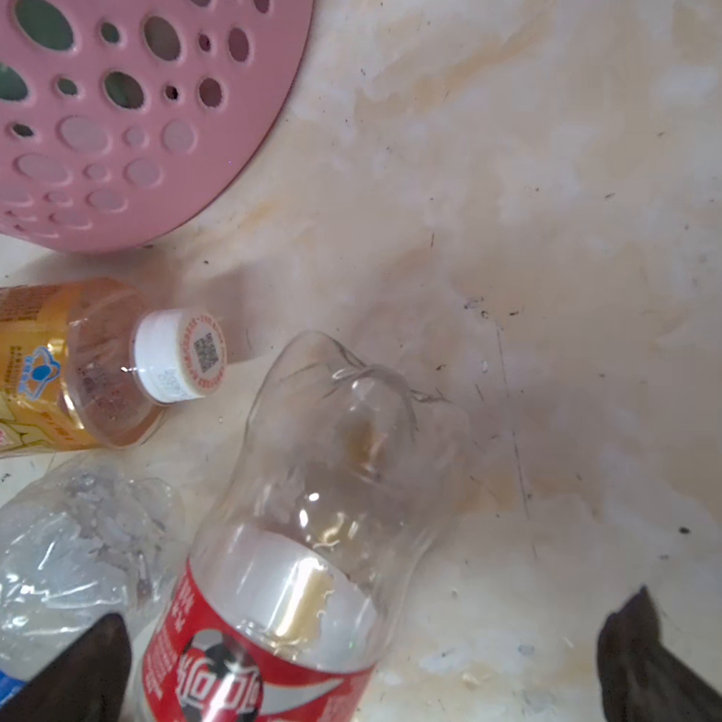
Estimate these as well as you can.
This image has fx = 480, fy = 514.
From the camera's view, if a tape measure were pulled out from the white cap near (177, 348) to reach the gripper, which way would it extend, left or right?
right
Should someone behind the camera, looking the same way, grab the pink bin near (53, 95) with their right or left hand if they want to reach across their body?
right
